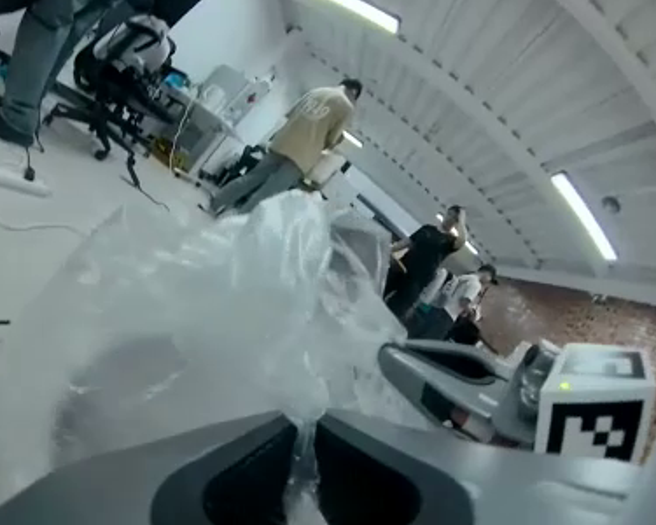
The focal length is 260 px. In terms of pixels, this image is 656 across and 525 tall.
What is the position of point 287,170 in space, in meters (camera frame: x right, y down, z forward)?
(-0.293, -0.688, 1.917)

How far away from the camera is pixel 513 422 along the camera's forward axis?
0.431 feet

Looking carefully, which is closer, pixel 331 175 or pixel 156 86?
pixel 156 86

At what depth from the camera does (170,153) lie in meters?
2.673

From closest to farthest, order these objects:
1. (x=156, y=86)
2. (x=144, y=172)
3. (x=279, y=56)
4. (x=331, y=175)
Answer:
1. (x=156, y=86)
2. (x=144, y=172)
3. (x=331, y=175)
4. (x=279, y=56)

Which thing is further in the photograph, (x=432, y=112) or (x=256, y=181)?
(x=432, y=112)

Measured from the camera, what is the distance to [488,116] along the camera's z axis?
2783mm

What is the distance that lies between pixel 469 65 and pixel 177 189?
3.201m

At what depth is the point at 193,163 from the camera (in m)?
2.828

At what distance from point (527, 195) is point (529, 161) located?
640mm

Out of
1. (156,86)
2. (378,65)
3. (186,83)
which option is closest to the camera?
(156,86)

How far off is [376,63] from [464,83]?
1362 mm

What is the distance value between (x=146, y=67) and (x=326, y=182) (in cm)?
152.2

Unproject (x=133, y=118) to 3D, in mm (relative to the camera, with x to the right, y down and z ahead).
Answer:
(-1813, -1426, 2013)

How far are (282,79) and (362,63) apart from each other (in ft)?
5.094

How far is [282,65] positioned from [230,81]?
1.488 meters

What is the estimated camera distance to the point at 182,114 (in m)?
2.400

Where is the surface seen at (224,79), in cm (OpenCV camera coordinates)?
(-135.5, -252.5, 310.5)

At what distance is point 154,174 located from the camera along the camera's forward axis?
185.1 cm

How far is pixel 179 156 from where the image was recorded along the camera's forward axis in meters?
2.760

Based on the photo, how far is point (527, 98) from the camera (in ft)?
7.156

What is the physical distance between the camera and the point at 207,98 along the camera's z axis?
2.433 m

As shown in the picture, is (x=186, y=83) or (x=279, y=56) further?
(x=279, y=56)
